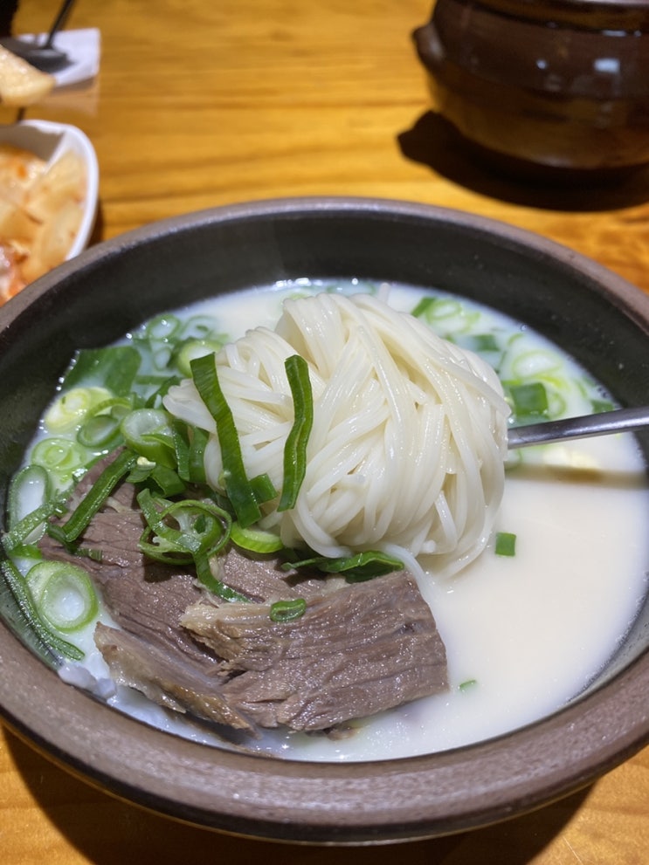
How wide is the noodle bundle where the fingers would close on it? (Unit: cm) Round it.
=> 8
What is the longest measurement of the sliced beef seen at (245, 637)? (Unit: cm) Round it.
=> 10
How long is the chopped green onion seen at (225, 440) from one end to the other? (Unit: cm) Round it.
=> 4
